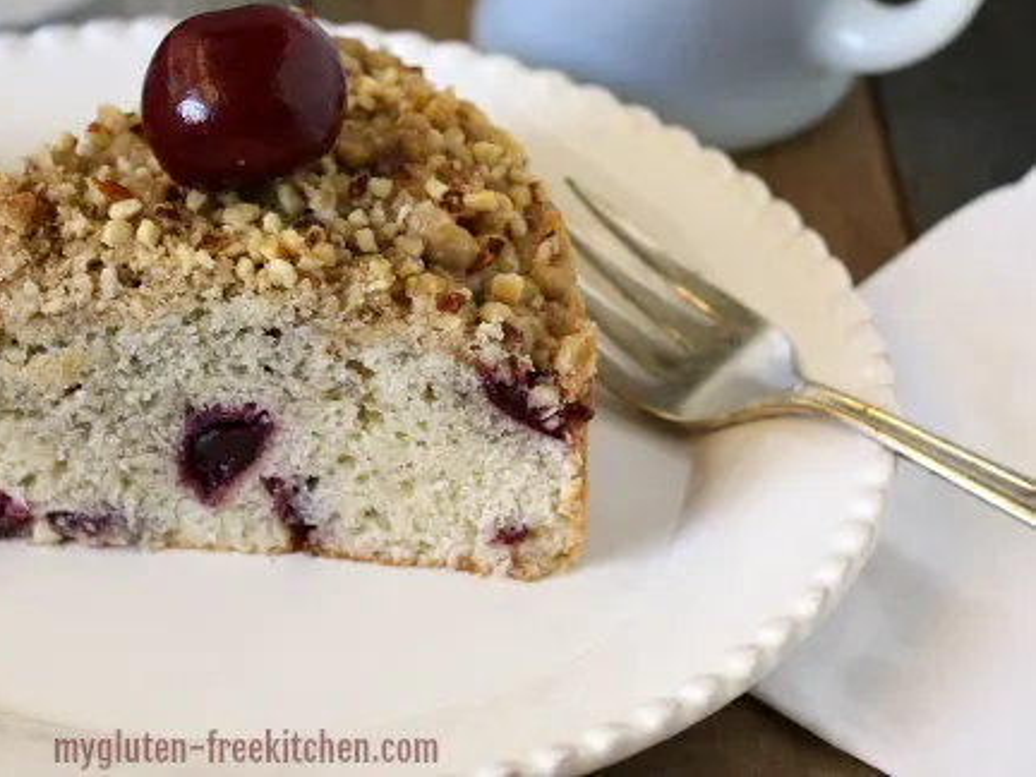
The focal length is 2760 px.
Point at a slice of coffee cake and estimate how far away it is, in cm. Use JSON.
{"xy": [238, 348], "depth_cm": 35.6}
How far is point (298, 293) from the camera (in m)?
0.350
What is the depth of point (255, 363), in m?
0.358
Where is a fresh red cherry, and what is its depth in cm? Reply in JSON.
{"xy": [243, 97], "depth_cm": 35.0}
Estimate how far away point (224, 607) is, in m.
0.358
